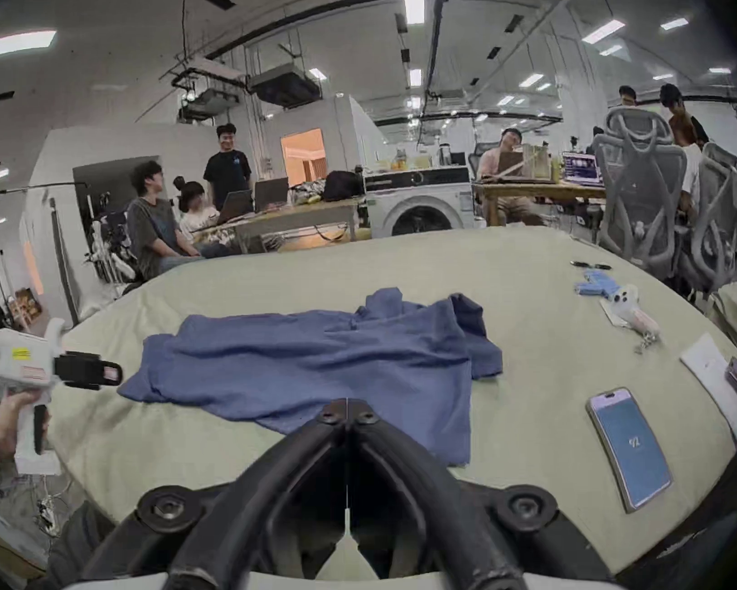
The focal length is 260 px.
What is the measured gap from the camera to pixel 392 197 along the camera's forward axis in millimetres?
1330

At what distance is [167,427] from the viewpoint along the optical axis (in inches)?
9.70

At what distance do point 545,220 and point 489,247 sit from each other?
1.663 meters

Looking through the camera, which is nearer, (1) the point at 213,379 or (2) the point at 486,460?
(2) the point at 486,460

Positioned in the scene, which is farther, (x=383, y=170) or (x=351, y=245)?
(x=383, y=170)

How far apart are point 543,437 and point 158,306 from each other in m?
0.984

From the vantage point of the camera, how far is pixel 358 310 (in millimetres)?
458

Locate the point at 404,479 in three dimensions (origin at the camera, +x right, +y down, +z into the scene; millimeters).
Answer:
(12, 57, 67)

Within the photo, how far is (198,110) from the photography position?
12.651ft

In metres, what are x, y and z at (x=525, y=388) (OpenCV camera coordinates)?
(0.192, 0.113, 0.265)

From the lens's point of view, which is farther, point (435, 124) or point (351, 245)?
point (435, 124)

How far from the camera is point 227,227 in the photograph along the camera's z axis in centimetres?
127.0

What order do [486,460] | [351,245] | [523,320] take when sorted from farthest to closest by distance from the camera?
[351,245], [523,320], [486,460]

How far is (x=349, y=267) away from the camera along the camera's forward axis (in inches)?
30.27

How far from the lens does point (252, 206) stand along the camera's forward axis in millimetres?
1566

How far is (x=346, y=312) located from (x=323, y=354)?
0.451 ft

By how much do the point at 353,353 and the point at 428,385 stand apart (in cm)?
10.9

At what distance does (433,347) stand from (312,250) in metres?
0.880

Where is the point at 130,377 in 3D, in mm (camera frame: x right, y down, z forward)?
(-448, 164, 331)

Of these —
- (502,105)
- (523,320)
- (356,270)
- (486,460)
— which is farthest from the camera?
(502,105)

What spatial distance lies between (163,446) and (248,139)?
663.6 cm

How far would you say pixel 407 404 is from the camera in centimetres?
25.3

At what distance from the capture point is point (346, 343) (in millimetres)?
353
